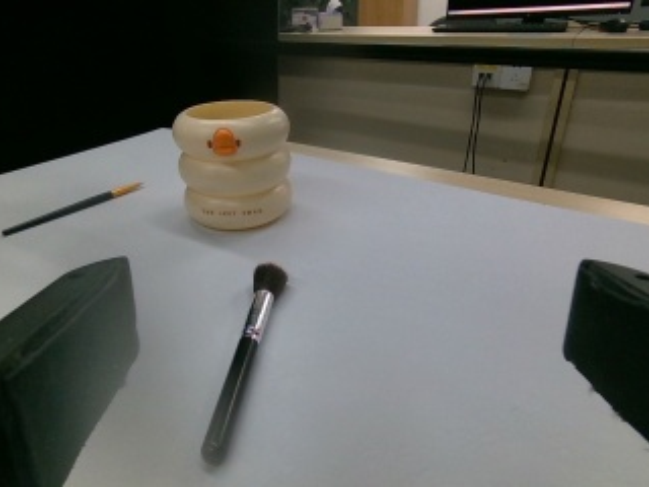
Checking: how far is the surface at (503,384) from my camera right now?
It's about 23.4 centimeters away.
What's the camera's distance to the makeup brush located at (240,374)?
The camera is 23.1 centimeters from the makeup brush located at (240,374).
What's the distance to the cup located at (230,177) from the camera position?
36.3 centimeters.
Guess how far the paintbrush located at (71,210) is from the lens.
43.9 centimeters.
Give me the range from the camera to the surface at (633,112).
Depth: 127.3 centimeters.
Camera-to-surface at (627,100) range?
It's roughly 126.8 centimeters from the lens.
